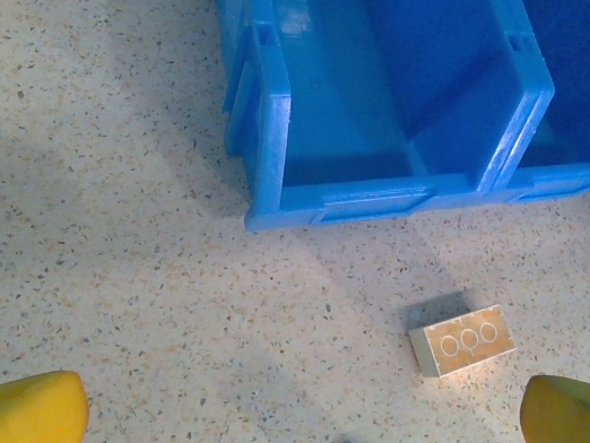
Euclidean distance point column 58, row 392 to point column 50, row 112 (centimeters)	24
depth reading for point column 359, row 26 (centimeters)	36
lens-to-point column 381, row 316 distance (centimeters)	29
